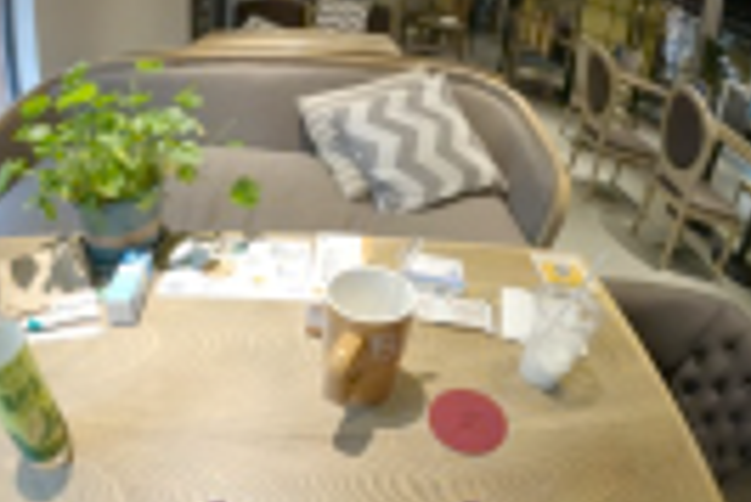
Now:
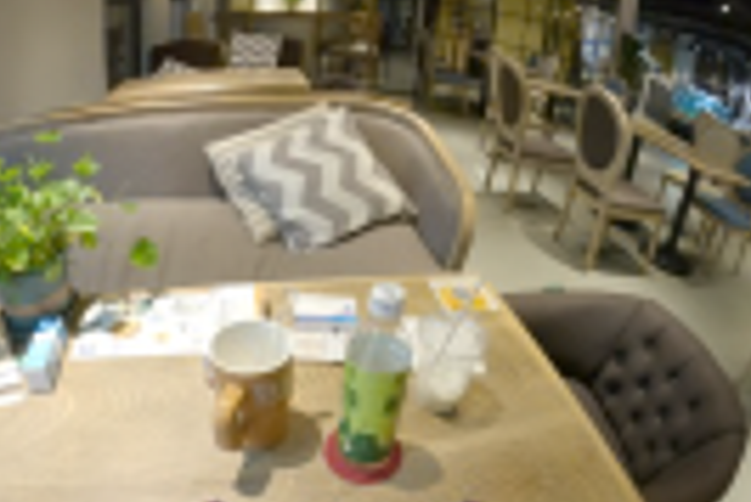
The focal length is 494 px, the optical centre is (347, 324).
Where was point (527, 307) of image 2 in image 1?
[620, 293]
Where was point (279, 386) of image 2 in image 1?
[397, 339]
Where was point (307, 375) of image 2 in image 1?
[416, 333]
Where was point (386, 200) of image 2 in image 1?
[480, 171]
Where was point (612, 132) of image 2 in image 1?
[697, 132]
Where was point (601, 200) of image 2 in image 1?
[681, 199]
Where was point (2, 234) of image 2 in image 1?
[93, 159]
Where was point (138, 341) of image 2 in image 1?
[231, 282]
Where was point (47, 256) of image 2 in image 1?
[140, 186]
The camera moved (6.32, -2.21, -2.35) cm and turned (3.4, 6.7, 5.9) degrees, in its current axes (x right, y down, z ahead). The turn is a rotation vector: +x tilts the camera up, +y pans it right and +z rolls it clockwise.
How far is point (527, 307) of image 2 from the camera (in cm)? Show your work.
Same point in image 1: (620, 293)
Lens distortion: too large to triangulate
Depth by eye ≈ 103.2 cm
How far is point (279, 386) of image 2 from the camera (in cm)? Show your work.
Same point in image 1: (397, 339)
Lens distortion: small
With the camera's turn undone = (397, 339) rotated by (-3.4, -6.7, -5.9) degrees = (342, 366)
Shift in x = 342 − 279 = 63 px
Pixels from centre = 342 − 347 = -5 px
Depth = (focal length × move right − pixels from centre × move ahead) / shift = (494 × 6.32 − (-5) × (-2.35)) / 63 = (3122.08 − 11.75) / 63 = 3110.33 / 63 = 49.4 cm
